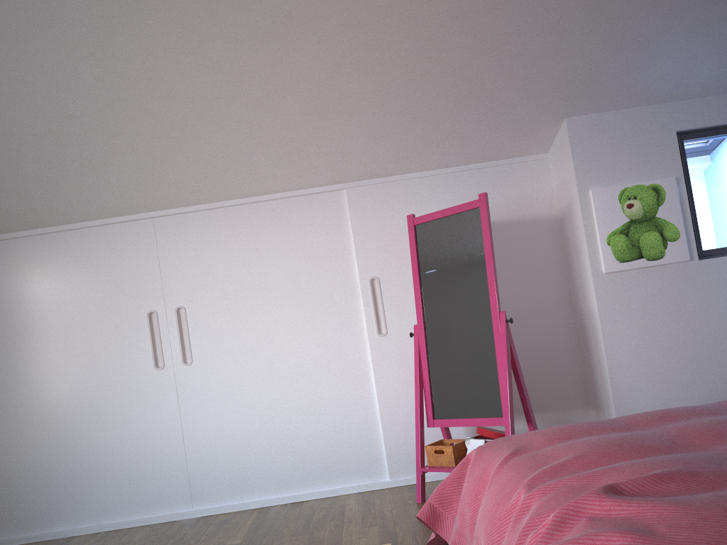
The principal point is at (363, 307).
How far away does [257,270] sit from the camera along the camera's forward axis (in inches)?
143

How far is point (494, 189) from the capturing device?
364 centimetres

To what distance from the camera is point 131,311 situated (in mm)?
3626

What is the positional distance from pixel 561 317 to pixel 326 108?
1.78m

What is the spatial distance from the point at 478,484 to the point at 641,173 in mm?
2082

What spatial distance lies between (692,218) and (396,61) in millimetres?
1822

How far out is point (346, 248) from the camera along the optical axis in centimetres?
365

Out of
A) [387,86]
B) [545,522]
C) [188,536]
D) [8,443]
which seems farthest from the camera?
[8,443]

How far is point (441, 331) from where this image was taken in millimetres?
3256

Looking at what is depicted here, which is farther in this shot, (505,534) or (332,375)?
(332,375)

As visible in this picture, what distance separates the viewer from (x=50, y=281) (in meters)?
3.63

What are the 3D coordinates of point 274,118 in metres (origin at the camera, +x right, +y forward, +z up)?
(-0.41, 2.91, 0.87)

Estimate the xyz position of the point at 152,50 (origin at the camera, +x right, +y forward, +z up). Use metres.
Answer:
(-0.79, 2.37, 0.97)

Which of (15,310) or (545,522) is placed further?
(15,310)

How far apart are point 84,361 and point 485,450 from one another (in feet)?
8.14

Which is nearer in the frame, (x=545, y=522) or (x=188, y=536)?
(x=545, y=522)

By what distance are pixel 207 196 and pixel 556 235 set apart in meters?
2.00

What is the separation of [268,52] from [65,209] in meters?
1.66

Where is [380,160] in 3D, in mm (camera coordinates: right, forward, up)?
(95, 3431, 803)

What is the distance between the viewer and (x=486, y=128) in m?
3.28

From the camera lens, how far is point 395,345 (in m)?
3.60

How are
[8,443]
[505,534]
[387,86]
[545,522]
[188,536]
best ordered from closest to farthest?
1. [545,522]
2. [505,534]
3. [387,86]
4. [188,536]
5. [8,443]

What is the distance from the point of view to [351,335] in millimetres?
3625
